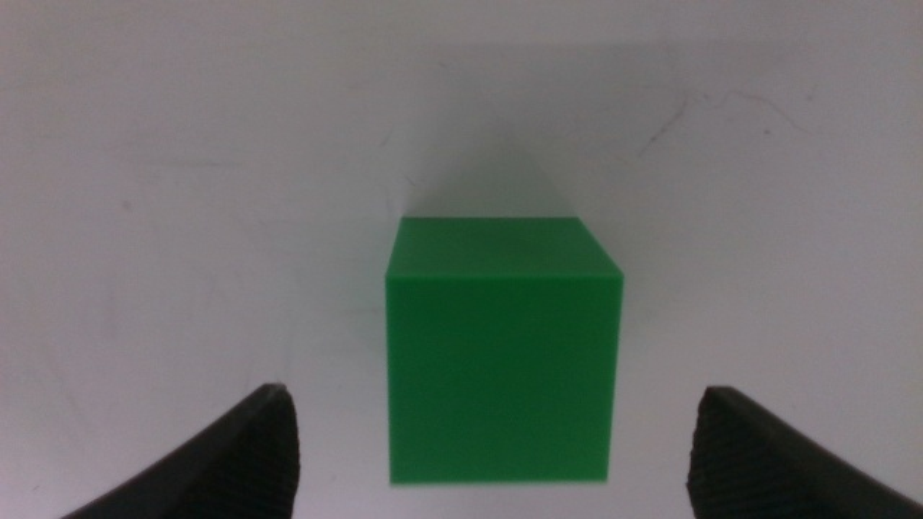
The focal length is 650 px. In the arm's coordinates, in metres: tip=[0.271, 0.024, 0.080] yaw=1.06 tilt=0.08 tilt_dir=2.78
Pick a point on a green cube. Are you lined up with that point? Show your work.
Green cube: pixel (502, 346)
Going straight down, the gripper lands at: (493, 381)
Error right in the picture ≈ 0.002 m
Error up in the picture ≈ 0.009 m
Picture right, in the arm's axes = (cos(yaw), sin(yaw)) = (cos(1.06), sin(1.06)) = (0.489, 0.872)
Picture up, in the arm's axes = (-sin(yaw), cos(yaw)) = (-0.872, 0.489)
Move = error right * picture right + error up * picture up = 0.002 * (0.489, 0.872) + 0.009 * (-0.872, 0.489) = (-0.007, 0.006) m
Goal = tip + move = (0.271, 0.024) + (-0.007, 0.006) = (0.264, 0.030) m
Length of the move = sqrt((-0.007)^2 + 0.006^2) = 0.009 m
Lined up (within 0.02 m)? 0.009 < 0.02, so yes
